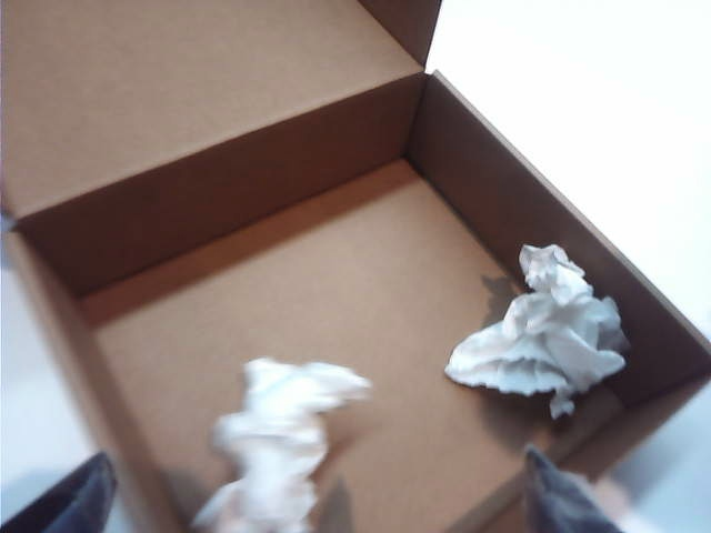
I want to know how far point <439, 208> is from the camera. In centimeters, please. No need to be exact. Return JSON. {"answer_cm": 29}
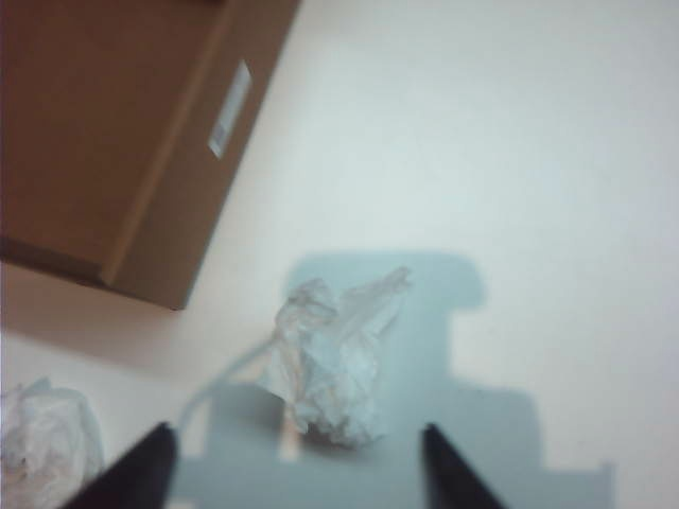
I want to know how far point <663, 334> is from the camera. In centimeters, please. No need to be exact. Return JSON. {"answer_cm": 19}
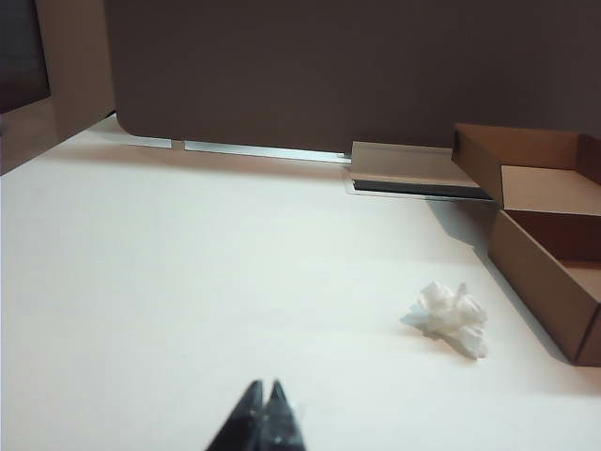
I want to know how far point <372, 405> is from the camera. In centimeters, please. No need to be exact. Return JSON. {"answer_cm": 30}
